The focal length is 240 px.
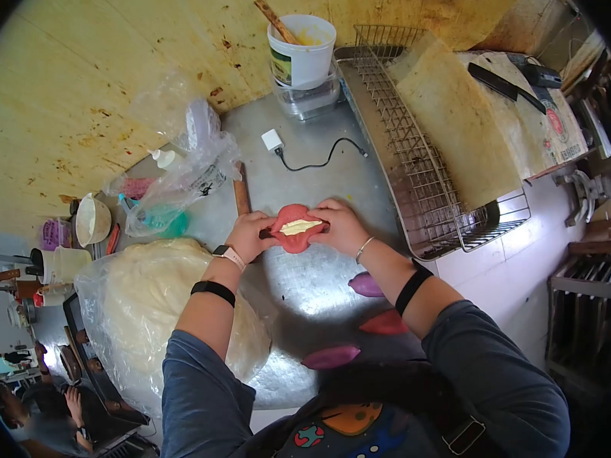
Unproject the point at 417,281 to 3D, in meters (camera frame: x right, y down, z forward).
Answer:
(0.177, 0.083, 0.334)

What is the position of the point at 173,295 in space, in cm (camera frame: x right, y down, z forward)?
(-28.1, 14.4, 42.8)

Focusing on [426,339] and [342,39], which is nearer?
[426,339]

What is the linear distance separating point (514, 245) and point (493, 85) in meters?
1.21

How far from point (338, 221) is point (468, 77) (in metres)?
0.44

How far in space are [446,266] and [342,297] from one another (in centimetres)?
118.3

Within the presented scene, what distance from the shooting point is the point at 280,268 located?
19.63 inches

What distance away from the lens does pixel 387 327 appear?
0.42m

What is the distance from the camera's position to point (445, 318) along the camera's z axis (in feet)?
0.88

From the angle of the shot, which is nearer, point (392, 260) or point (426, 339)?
point (426, 339)

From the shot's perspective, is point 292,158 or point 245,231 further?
point 292,158

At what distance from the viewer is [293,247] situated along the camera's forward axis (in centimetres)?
48.0

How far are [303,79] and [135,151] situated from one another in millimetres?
551

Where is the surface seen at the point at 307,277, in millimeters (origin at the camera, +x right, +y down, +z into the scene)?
(4, 103, 488)

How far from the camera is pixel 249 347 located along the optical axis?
0.44 metres

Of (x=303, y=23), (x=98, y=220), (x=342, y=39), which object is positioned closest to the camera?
(x=303, y=23)

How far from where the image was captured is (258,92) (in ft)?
1.75

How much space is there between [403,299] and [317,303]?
197 millimetres

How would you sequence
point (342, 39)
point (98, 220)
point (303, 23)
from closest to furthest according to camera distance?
1. point (303, 23)
2. point (342, 39)
3. point (98, 220)

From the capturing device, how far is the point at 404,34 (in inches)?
15.25

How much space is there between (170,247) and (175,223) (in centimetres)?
6.0

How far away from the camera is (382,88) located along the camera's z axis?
47.4cm

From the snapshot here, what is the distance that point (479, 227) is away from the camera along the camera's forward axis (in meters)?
0.43
